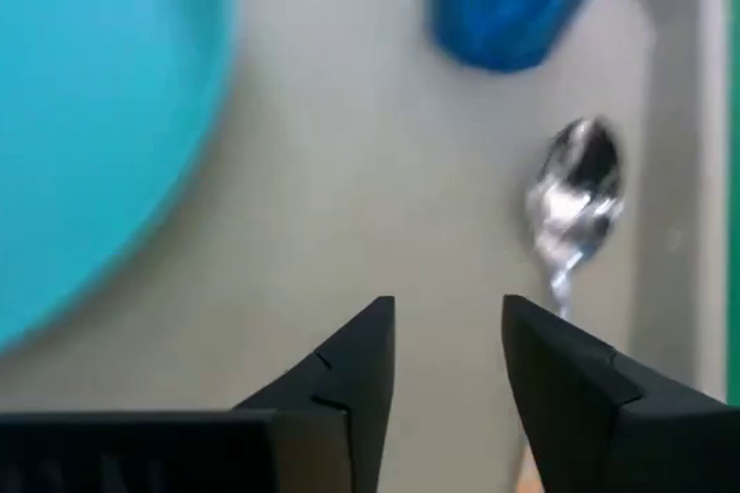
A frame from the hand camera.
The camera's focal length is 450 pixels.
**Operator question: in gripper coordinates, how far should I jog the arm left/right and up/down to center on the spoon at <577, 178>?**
4.8 cm right, 2.1 cm up

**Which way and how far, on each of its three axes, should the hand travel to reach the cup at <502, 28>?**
2.1 cm right, 7.4 cm up, 9.1 cm forward

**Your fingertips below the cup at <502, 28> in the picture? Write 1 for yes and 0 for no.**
1

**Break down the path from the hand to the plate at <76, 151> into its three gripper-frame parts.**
13.9 cm left, 3.1 cm up, 7.1 cm forward

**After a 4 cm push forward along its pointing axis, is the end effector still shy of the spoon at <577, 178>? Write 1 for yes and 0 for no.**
1

